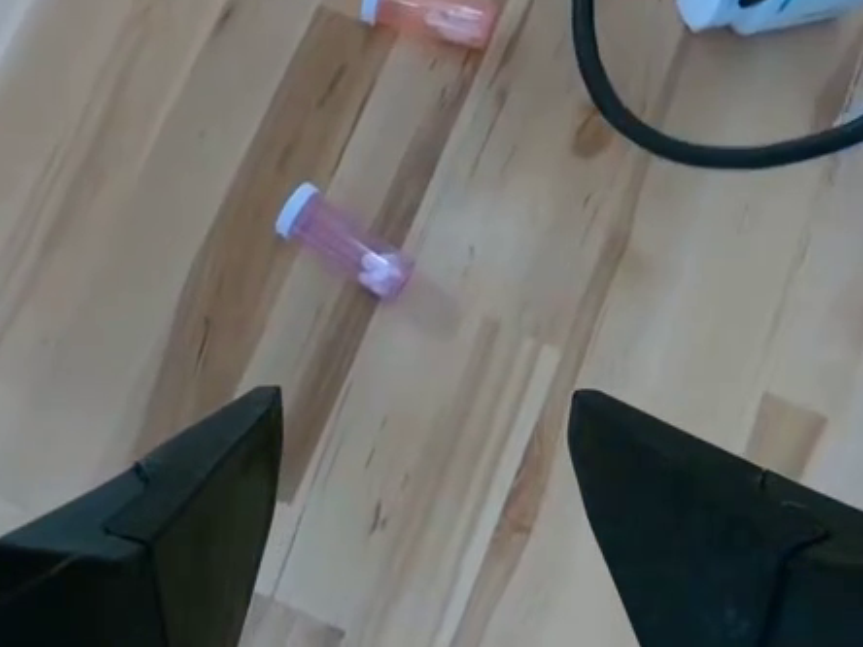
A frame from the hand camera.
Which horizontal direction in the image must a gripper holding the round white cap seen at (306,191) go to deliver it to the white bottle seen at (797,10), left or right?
right
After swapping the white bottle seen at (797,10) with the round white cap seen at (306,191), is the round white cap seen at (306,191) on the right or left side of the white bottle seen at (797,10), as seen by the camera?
right
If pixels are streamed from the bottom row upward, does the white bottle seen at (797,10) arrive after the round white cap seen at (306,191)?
yes
